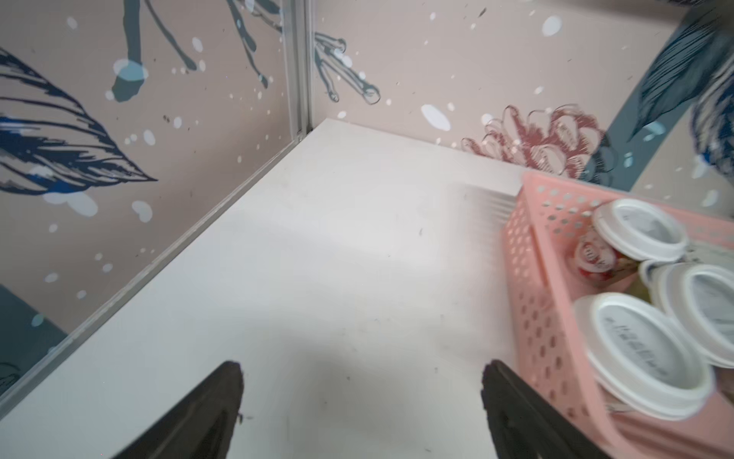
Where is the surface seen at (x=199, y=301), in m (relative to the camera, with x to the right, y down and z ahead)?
(-0.151, 0.067, 0.238)

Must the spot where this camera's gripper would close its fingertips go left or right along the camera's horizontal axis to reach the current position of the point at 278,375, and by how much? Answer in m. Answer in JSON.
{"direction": "left", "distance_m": 0.066}

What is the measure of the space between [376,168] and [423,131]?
156 mm

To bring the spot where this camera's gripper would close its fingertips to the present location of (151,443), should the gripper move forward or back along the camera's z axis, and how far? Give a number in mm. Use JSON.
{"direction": "back", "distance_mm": 36}

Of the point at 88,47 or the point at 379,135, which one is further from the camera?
the point at 379,135

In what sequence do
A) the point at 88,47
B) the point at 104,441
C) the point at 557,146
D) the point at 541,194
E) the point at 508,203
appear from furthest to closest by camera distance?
the point at 557,146 > the point at 508,203 > the point at 541,194 > the point at 88,47 > the point at 104,441

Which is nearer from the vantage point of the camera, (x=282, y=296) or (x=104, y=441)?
(x=104, y=441)

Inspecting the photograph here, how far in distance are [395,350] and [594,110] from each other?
49.4cm

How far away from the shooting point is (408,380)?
0.21 m

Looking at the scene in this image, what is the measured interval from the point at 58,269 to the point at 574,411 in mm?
407

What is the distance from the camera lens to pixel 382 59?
470mm

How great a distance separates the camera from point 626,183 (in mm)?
463

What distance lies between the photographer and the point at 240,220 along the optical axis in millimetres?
316

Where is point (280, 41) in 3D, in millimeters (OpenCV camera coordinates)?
(-142, -295, 444)

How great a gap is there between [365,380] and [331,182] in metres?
0.26

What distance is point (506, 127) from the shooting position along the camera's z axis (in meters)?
0.47

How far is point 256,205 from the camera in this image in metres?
0.34

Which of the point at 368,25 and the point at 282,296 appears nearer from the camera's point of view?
the point at 282,296

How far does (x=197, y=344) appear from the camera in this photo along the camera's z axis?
0.693 ft

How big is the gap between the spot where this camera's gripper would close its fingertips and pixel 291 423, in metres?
0.13

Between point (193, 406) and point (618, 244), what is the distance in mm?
344

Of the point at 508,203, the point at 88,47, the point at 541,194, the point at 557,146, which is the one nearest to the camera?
the point at 88,47

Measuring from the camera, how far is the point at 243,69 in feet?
1.26

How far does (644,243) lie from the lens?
236mm

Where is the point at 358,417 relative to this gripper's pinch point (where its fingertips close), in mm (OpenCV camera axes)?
(-3, 81, 92)

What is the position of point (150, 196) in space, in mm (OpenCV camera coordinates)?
(-246, -30, 297)

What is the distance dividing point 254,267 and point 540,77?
1.669 ft
